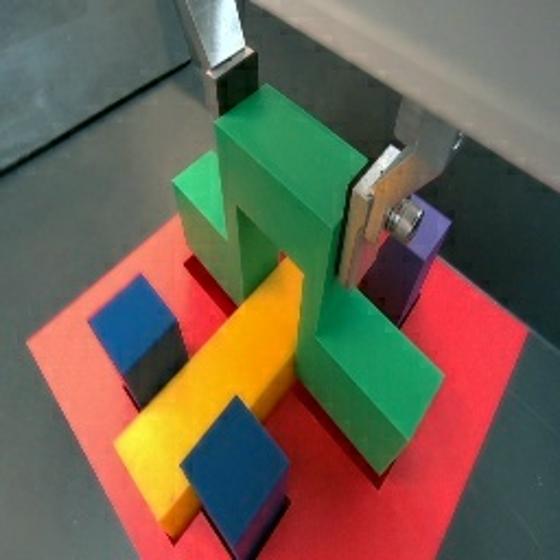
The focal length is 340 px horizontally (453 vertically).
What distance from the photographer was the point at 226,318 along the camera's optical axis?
0.223 metres

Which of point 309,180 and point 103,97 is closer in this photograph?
point 309,180

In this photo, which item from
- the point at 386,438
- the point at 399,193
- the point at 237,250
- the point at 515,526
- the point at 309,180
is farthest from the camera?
the point at 515,526

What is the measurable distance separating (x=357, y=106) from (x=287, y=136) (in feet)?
0.763

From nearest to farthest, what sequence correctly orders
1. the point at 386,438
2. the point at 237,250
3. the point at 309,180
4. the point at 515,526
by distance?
the point at 309,180
the point at 386,438
the point at 237,250
the point at 515,526

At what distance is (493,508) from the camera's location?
224 mm

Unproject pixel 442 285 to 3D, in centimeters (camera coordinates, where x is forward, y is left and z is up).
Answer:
(23.8, -11.8, -0.3)

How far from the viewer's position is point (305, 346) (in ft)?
0.530

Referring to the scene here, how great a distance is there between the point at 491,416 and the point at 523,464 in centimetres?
7.5

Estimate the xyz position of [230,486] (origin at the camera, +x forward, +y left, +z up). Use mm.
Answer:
(125, 16, -57)

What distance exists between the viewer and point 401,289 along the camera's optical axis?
7.81 inches

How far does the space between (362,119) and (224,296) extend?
0.192 metres

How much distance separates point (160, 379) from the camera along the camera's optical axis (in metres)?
0.173

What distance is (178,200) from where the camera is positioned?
0.202 metres

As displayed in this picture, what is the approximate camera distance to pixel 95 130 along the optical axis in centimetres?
39.6

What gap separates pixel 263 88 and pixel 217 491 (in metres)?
0.121

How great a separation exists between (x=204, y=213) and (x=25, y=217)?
0.255 m

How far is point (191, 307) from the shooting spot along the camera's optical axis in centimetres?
22.6

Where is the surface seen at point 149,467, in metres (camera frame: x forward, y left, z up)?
(0.154, 0.056, -0.064)

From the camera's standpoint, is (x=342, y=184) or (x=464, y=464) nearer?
(x=342, y=184)

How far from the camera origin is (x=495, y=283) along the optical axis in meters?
0.293

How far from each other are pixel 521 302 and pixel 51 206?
1.443 feet

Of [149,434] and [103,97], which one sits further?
[103,97]
